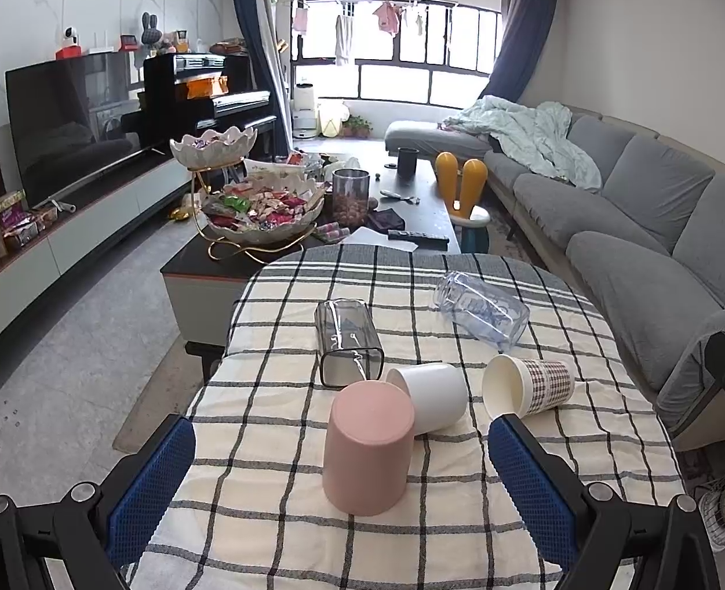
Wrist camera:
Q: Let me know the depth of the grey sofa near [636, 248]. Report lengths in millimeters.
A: Roughly 1010 millimeters.
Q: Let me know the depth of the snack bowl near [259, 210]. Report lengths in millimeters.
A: Roughly 763 millimeters.
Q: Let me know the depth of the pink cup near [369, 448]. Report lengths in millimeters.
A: Roughly 209 millimeters.
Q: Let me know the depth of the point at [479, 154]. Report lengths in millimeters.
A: Roughly 2300 millimeters.
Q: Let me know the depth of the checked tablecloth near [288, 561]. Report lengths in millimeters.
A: Roughly 215 millimeters.
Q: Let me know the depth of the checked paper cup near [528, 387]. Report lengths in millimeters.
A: Roughly 309 millimeters.
